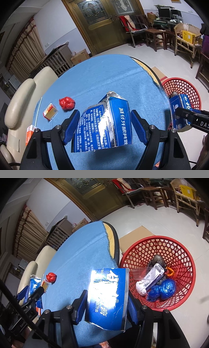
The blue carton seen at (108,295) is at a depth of 9.3 cm.
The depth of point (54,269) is 49.6 cm.
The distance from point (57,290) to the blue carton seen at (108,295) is 34.0 cm.
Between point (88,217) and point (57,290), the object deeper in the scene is point (88,217).
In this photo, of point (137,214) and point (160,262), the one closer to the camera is point (160,262).
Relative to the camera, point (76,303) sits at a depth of 7.9 cm.
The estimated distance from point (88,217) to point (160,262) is 260.9 cm.
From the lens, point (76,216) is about 202.6 cm away.
